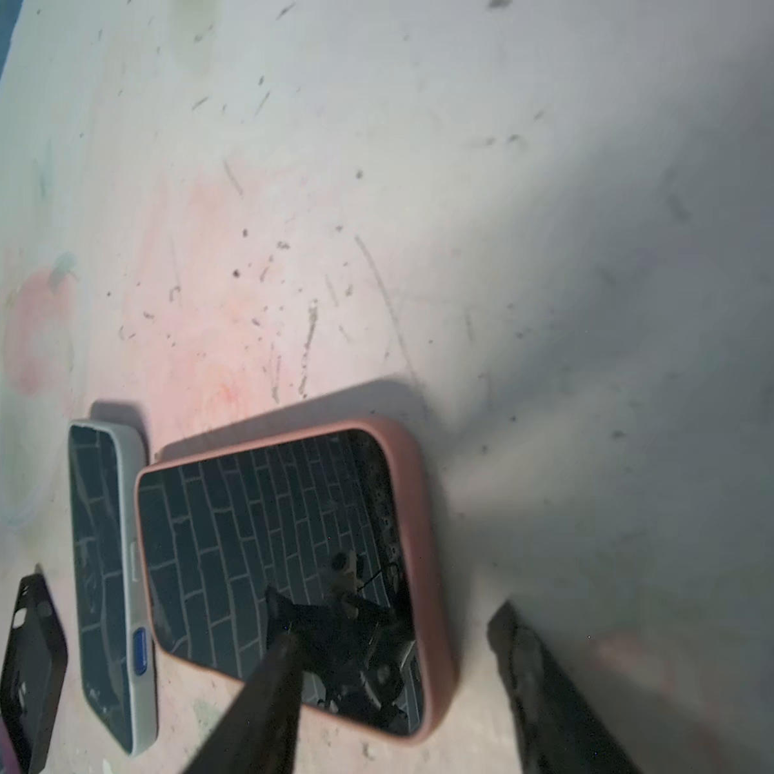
1. Sorting the image centre and the pale grey case at pixel (106, 588) by x ascending, which comes first, the object or the centre?
the object
2. If you ran np.flipud on the photo, which side would the pale grey case at pixel (106, 588) appear on, right or left?
left
